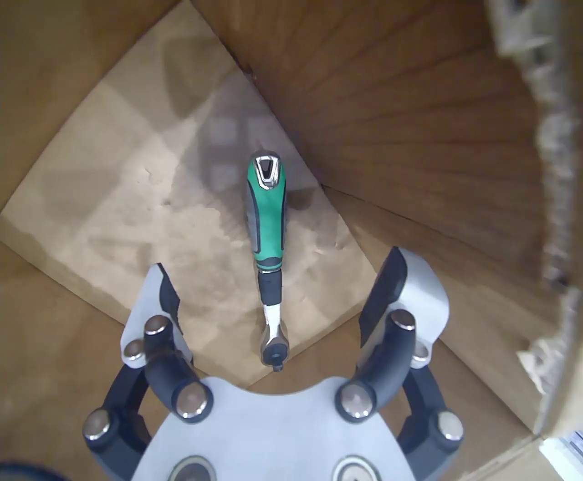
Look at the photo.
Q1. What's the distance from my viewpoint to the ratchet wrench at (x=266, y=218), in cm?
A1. 15cm

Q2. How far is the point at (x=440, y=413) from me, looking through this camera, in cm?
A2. 7cm

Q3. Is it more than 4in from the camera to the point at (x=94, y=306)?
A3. yes

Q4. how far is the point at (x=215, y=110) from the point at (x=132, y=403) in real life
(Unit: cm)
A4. 16cm

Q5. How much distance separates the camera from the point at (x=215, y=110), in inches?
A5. 6in

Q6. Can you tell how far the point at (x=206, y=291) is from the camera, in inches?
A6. 8in

